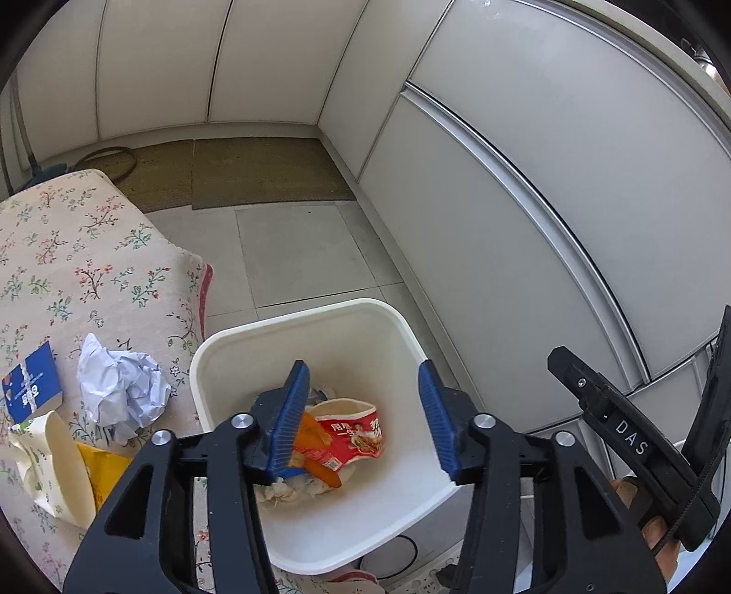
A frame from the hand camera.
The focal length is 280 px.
camera to point (298, 158) distance pls
Measure in meters. Roughly is fine. Format: JSON
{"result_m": 0.87}
Say the depth of point (167, 352). Measure in meters. Roughly is fine. Format: JSON
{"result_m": 0.20}
distance from camera to point (243, 463)? Measure in meters. Roughly is fine. Format: JSON
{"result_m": 0.06}
